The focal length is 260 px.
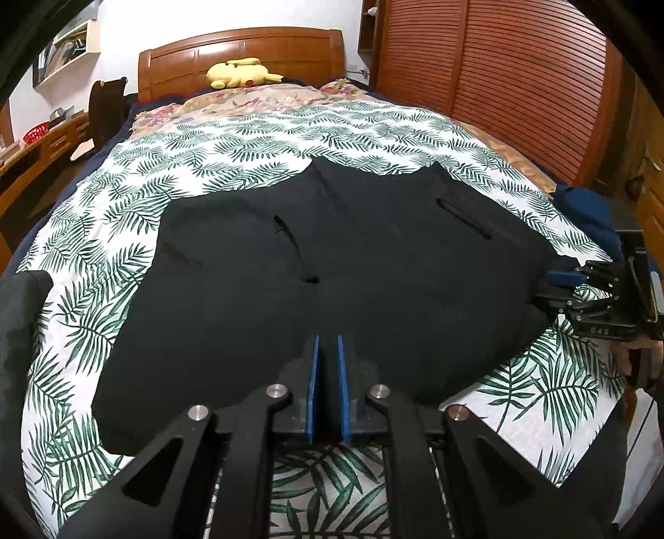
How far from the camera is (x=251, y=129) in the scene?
2.008ft

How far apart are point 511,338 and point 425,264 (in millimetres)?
104

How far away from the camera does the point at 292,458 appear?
12.2 cm

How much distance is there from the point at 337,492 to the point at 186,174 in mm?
508

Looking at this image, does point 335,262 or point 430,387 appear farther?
point 335,262

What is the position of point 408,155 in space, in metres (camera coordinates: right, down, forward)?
(0.174, -0.271, 0.509)

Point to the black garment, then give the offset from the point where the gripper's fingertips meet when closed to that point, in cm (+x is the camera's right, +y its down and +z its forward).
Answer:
(332, 265), offset (0.2, -4.2, 6.6)

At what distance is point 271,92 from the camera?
3.573 feet

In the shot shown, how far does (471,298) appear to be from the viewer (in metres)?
0.186

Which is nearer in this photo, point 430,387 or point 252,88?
point 430,387

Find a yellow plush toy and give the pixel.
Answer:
(241, 73)

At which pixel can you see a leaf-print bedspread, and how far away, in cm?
(257, 137), 55.7 cm

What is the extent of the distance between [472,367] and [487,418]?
1.67 inches

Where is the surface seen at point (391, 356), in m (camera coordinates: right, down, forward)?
(0.038, 0.051, 0.152)

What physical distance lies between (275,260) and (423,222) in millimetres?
168

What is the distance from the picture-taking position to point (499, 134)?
717 mm

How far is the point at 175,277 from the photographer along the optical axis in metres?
0.184

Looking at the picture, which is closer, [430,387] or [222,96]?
[430,387]

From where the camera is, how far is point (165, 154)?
488 millimetres

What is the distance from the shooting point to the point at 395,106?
30.42 inches
